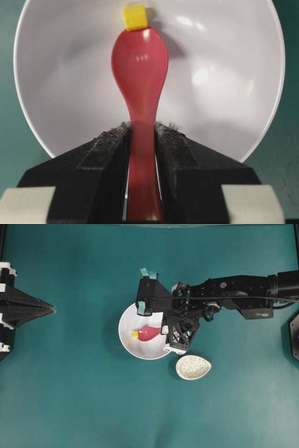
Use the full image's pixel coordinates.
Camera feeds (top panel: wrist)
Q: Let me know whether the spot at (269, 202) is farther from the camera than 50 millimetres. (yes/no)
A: yes
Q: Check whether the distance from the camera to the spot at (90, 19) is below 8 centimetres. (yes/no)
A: no
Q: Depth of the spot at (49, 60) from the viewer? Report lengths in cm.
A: 18.7 centimetres or so.
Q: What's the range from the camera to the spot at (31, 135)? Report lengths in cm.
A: The camera is 25.2 centimetres from the spot at (31, 135).
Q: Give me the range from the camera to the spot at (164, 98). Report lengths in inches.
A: Depth: 8.7 inches.
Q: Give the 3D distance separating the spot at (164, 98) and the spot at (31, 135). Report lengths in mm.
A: approx 117 millimetres
